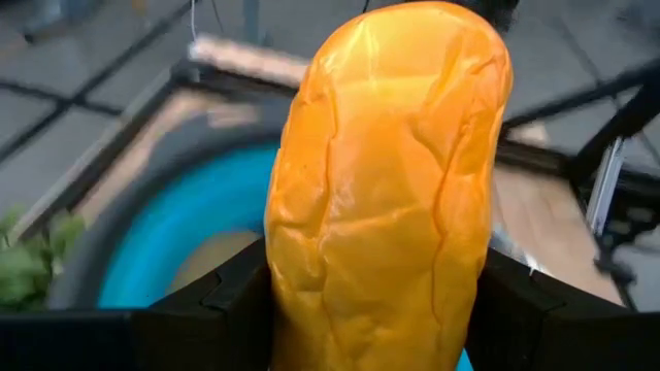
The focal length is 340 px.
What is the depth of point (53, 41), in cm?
202.1
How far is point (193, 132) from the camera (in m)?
0.184
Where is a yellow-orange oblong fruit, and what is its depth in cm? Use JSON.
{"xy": [378, 206], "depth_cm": 6.6}
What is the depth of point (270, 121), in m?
0.202
